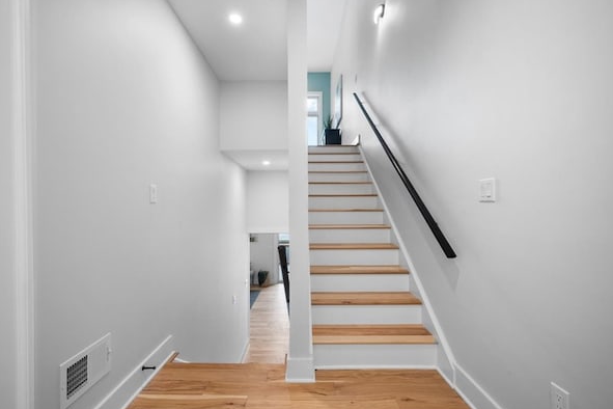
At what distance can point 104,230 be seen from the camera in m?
1.46

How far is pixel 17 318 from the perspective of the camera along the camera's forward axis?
1.00 m

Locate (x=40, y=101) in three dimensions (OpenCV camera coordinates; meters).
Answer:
(-0.92, -0.36, 1.09)

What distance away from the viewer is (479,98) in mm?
1493

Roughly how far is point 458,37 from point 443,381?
6.06ft

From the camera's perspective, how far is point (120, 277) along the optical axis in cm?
159

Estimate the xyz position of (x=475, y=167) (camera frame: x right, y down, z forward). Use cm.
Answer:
(80, -17, 153)

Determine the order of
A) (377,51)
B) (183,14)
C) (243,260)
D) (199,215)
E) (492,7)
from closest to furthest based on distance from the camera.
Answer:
(492,7), (183,14), (199,215), (377,51), (243,260)

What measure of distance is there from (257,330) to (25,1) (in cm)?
586

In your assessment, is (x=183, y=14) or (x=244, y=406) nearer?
(x=244, y=406)

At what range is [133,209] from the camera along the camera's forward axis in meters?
1.73

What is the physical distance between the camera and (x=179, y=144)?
2.43m

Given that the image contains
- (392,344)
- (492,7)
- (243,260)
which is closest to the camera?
(492,7)

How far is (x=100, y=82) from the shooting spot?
1.44 meters

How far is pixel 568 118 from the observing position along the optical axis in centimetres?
103

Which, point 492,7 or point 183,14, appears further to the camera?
point 183,14

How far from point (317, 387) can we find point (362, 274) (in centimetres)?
91

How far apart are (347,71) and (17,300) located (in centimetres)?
524

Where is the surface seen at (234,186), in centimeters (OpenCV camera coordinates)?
(-100, -25, 443)

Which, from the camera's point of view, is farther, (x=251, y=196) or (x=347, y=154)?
(x=251, y=196)

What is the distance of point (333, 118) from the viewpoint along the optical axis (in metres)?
7.01

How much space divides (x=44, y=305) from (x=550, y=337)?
1.78 m

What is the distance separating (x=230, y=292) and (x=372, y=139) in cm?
265
